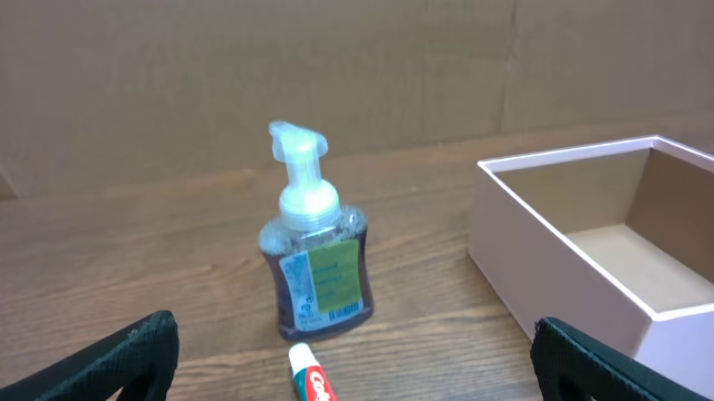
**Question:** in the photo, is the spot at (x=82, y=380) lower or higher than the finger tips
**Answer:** lower

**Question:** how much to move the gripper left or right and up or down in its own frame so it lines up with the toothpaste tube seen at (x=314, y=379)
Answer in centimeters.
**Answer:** 3.0 cm to the left and 14.4 cm down

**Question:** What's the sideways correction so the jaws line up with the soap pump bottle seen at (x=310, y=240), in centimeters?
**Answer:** 3.3 cm to the left

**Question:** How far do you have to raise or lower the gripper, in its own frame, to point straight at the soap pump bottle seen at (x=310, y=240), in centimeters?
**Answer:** 6.3 cm down

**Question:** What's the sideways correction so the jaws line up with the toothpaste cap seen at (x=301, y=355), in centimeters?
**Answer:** 4.1 cm to the left

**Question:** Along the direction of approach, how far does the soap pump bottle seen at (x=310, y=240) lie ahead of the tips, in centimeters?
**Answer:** 14.4 cm

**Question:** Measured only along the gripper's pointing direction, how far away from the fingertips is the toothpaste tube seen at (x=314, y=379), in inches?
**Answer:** 3.8 in

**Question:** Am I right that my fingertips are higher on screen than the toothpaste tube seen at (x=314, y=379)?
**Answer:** yes

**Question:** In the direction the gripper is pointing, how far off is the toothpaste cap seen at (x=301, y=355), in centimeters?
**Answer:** 11.7 cm

